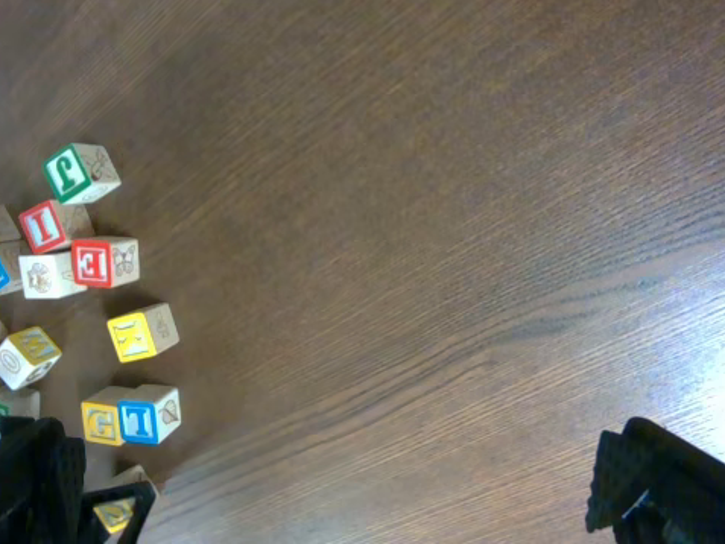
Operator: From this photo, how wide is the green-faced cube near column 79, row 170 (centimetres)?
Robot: 4.1 centimetres.
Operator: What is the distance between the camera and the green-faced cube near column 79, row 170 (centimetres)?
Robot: 31.4 centimetres.
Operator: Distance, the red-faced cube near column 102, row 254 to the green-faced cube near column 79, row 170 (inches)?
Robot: 2.2 inches.
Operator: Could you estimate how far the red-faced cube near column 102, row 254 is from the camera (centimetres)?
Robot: 32.1 centimetres.
